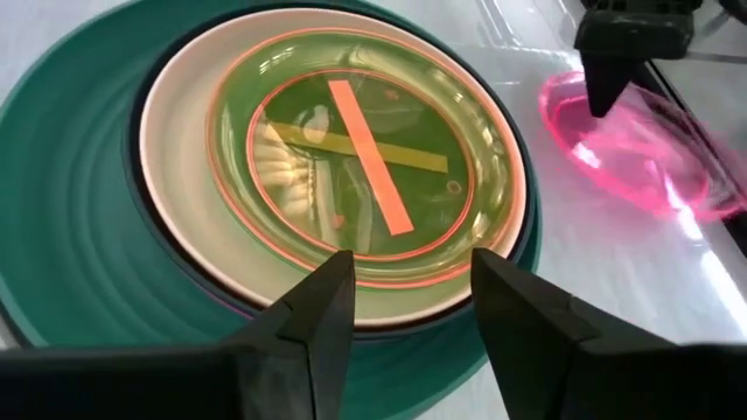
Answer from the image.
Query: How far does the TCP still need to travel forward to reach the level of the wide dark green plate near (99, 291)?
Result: 33 millimetres
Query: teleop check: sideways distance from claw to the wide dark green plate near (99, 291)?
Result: left by 120 millimetres
